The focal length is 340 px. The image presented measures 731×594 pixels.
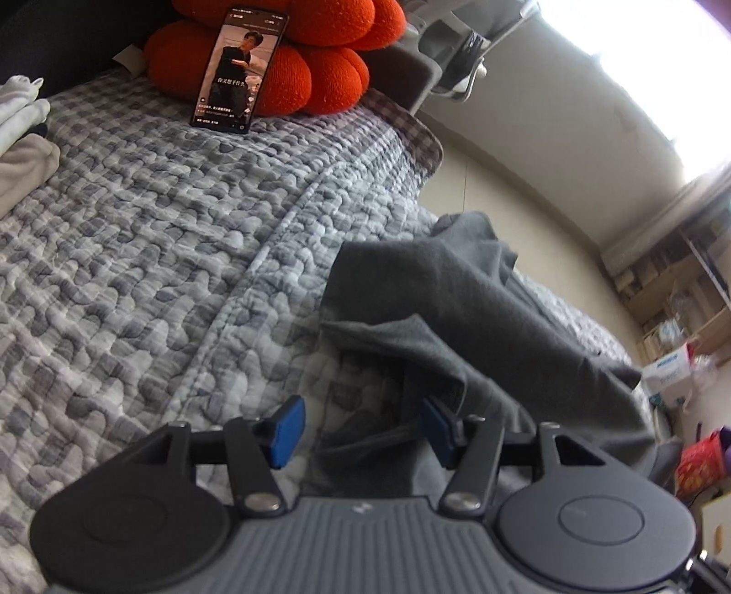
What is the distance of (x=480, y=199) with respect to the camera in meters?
1.475

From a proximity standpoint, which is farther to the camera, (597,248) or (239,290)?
(597,248)

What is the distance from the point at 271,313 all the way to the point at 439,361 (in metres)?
0.102

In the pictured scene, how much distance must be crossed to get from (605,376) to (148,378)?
1.117 ft

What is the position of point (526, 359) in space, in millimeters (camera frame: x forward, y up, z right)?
(227, -27, 119)

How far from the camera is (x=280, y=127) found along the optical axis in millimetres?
354

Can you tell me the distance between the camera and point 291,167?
0.998ft

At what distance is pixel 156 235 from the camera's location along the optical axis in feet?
0.674

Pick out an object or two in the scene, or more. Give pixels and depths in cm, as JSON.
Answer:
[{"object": "quilt", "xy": [151, 256], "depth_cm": 19.6}, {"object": "grey garment", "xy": [462, 315], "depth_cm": 21.2}, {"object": "orange cushion", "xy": [320, 78], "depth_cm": 34.9}, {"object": "phone", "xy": [240, 69], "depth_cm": 27.4}]

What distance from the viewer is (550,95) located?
1405mm

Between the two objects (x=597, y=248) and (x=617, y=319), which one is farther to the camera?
(x=597, y=248)

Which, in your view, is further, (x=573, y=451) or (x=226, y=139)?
(x=226, y=139)

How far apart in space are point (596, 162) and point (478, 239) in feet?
6.619

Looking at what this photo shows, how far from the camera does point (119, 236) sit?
19.5 cm

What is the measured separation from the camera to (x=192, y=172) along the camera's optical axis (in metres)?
0.255

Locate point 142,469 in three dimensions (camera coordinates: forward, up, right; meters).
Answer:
(0.063, -0.035, -0.052)

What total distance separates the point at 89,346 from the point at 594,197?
241.0 centimetres

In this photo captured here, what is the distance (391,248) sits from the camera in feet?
0.688
